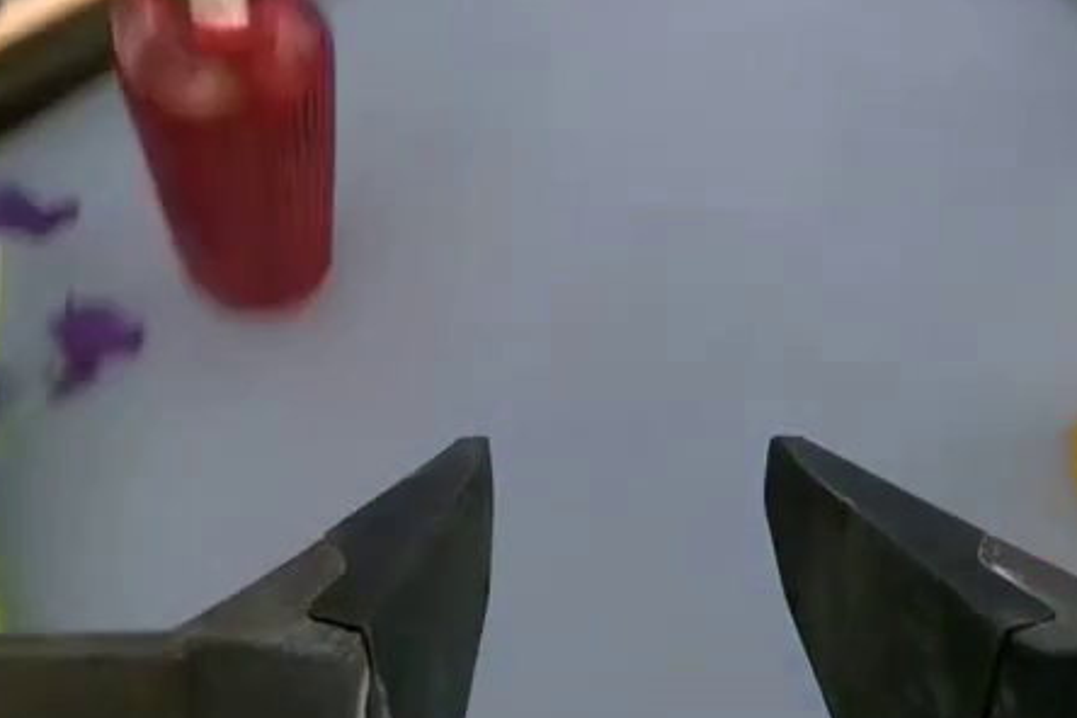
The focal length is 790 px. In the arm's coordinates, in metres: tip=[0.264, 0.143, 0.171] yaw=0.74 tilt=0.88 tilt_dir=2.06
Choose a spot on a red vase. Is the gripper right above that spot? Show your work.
Red vase: pixel (229, 129)
Going straight down, the gripper lands at: (443, 640)
Gap right in the image ≈ -0.074 m
Gap up in the image ≈ 0.095 m
Image right, in the arm's axes = (cos(yaw), sin(yaw)) = (cos(0.74), sin(0.74)) = (0.738, 0.674)
Image up, in the arm's axes = (-sin(yaw), cos(yaw)) = (-0.674, 0.738)
Move = gap right × image right + gap up × image up = -0.074 × (0.738, 0.674) + 0.095 × (-0.674, 0.738) = (-0.119, 0.020) m
New position = tip + move = (0.264, 0.143) + (-0.119, 0.020) = (0.145, 0.163) m
Length of the move = √((-0.119)² + 0.020²) = 0.121 m
Lined up (within 0.02 m)? 0.121 ≥ 0.02, so no
